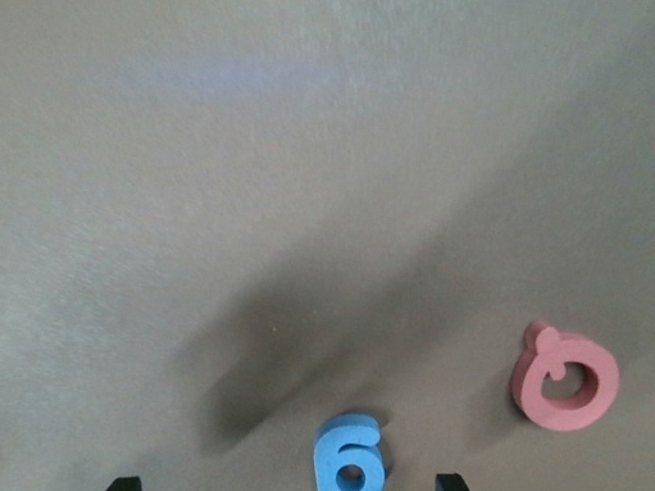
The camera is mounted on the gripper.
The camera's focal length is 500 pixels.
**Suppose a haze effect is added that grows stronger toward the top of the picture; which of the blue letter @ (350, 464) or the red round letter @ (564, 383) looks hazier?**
the red round letter

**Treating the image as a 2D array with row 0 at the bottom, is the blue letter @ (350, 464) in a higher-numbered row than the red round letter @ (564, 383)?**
no

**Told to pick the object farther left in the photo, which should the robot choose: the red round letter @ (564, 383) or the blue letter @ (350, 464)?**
the blue letter

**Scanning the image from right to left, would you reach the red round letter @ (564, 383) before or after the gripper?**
before

